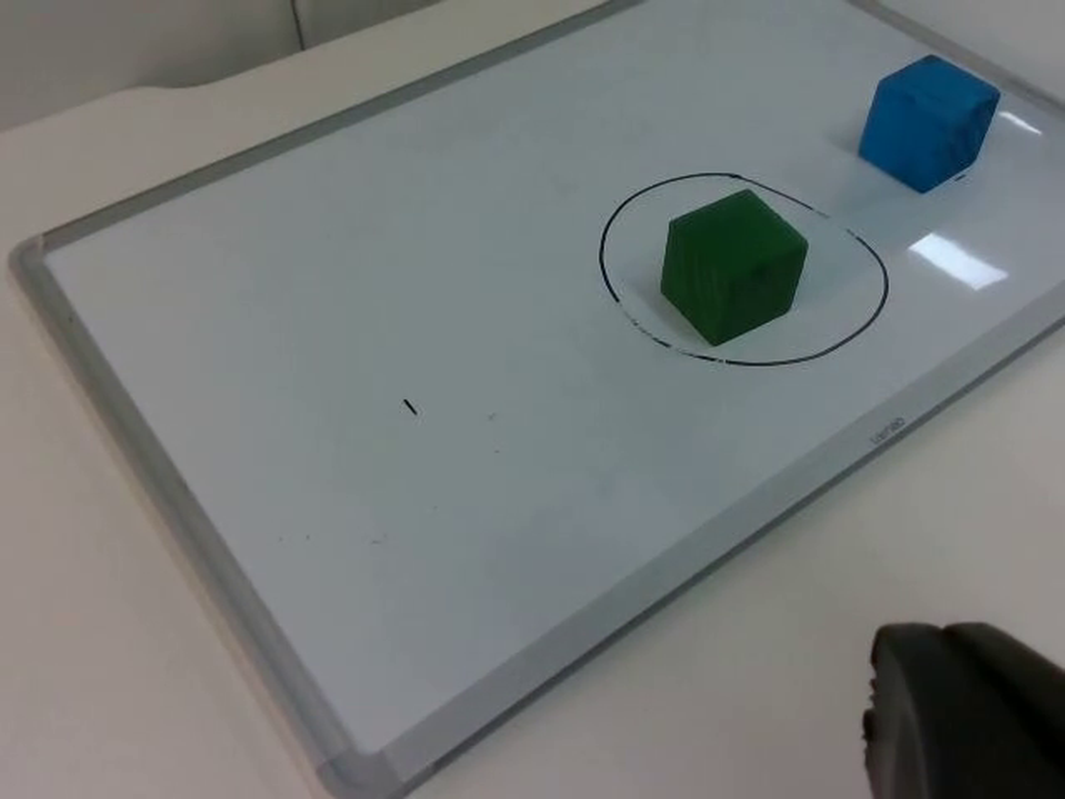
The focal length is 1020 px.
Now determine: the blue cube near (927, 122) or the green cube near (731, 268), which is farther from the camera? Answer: The blue cube
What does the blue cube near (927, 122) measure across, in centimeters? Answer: Around 7 cm
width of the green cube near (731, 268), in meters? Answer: Around 0.07 m
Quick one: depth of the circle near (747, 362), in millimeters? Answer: Around 513 mm
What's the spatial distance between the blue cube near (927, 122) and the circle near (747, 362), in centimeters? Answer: Around 18 cm
